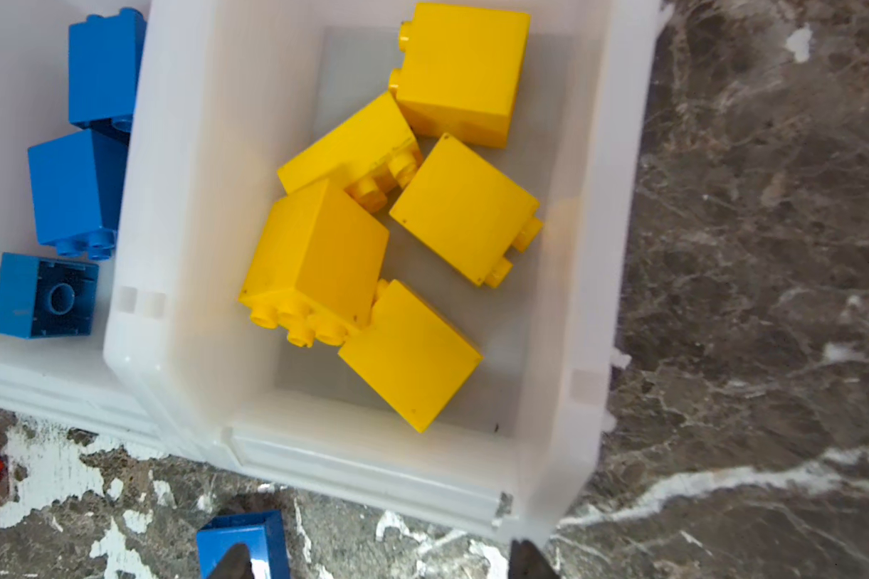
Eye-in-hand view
Which direction, left or right, is a sideways-moving arm going if it passes over the blue brick at (76, 163) before the small yellow brick at (413, 356)?
Answer:
Right.
Which object has less sideways clearance from the picture's right border, the blue brick at (76, 163) or the small yellow brick at (413, 356)?
Answer:
The small yellow brick.
